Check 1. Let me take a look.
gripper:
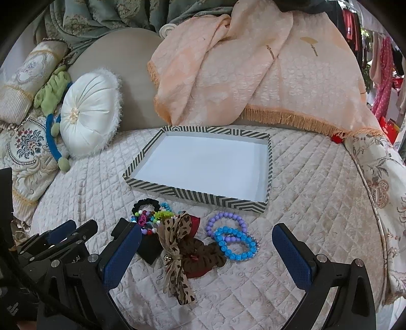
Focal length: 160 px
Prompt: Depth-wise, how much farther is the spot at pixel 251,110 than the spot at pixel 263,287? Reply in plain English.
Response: I'd say 10.1 inches.

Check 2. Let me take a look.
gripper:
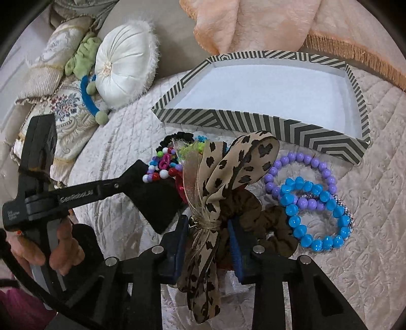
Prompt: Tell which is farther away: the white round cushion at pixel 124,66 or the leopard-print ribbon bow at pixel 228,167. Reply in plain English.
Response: It would be the white round cushion.

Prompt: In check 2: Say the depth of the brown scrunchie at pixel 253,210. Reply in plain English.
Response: It's 4.1 inches away.

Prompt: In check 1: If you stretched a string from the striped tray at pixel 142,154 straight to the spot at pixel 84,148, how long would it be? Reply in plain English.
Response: approx 12.5 inches

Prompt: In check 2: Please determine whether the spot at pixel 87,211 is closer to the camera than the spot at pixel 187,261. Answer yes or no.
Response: no

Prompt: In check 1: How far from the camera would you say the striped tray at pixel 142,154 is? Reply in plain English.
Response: The depth is 16.1 inches.

